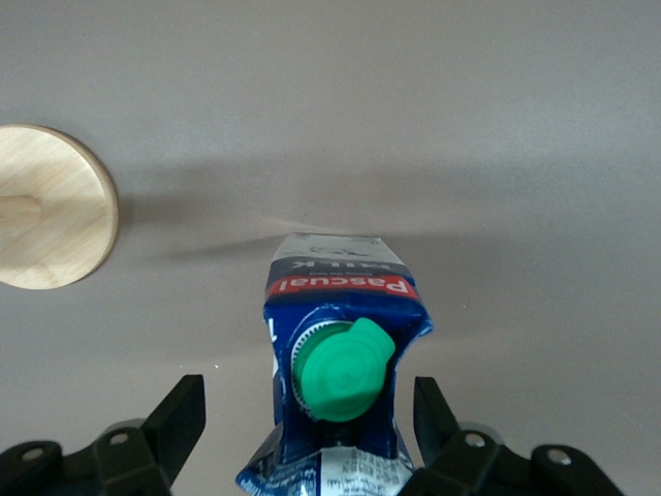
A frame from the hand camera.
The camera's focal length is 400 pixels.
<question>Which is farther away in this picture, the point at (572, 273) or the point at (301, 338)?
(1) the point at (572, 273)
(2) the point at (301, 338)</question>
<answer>(1)</answer>
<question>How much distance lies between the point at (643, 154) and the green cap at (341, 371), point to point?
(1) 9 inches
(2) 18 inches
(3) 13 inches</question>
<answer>(3)</answer>
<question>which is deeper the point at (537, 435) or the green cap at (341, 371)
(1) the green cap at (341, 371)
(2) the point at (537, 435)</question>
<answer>(2)</answer>
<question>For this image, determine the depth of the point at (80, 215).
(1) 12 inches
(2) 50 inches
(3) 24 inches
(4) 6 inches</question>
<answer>(1)</answer>
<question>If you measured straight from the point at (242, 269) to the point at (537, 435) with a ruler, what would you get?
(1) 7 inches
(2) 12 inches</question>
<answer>(2)</answer>
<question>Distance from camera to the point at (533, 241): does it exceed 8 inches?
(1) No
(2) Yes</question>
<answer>(2)</answer>
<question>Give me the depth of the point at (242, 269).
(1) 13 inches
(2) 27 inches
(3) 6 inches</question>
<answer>(1)</answer>
